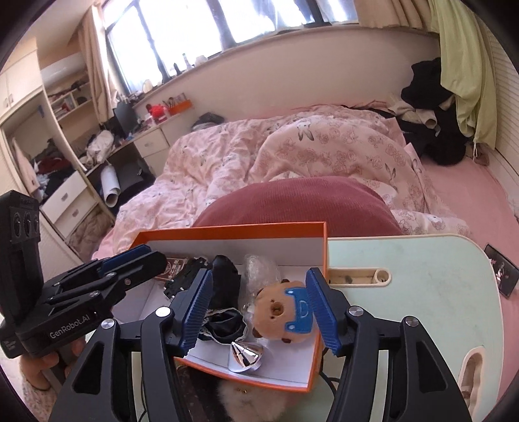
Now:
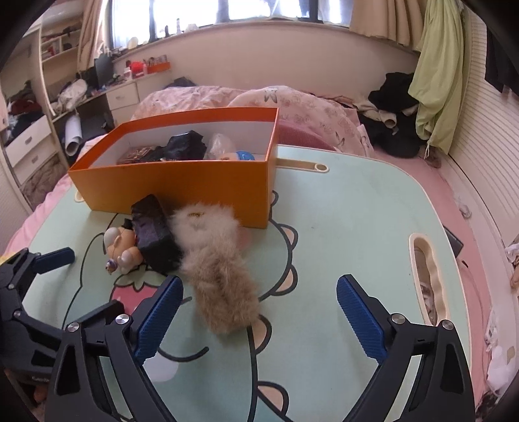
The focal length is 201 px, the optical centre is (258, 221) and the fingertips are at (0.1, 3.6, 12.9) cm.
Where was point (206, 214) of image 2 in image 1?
[252, 392]
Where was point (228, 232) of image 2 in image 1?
[275, 418]
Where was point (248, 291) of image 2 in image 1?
out of view
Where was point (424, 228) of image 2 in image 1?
[484, 336]
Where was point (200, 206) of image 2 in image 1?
[247, 385]
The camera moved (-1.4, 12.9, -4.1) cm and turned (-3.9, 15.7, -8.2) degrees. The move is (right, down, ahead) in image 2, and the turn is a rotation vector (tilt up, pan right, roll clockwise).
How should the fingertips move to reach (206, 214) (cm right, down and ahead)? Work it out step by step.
In image 1: (252, 392)
Lens distortion: too large to triangulate
Depth ≈ 15.6 cm
Right of the camera ≈ -4.2 cm
Down from the camera ≈ -0.6 cm
From the fingertips = (right, down, depth) - fingertips = (-4.2, -0.6, 15.6) - (0.1, 3.6, 12.9) = (-4.3, -4.2, 2.7) cm
Would closing now pinch that exact spot? no
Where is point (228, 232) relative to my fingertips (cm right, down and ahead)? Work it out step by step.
In image 1: (275, 418)
Lens distortion: too large to triangulate
Depth ≈ 14.8 cm
Right of the camera = (x - centre x) * depth / focal length = (228 - 258) * 14.8 / 201 = -2.2 cm
Down from the camera = (y - centre y) * depth / focal length = (232 - 221) * 14.8 / 201 = 0.8 cm
From the fingertips = (right, down, depth) - fingertips = (-2.2, 0.8, 14.8) - (0.1, 3.6, 12.9) = (-2.3, -2.8, 1.9) cm
Would closing now pinch that exact spot? no
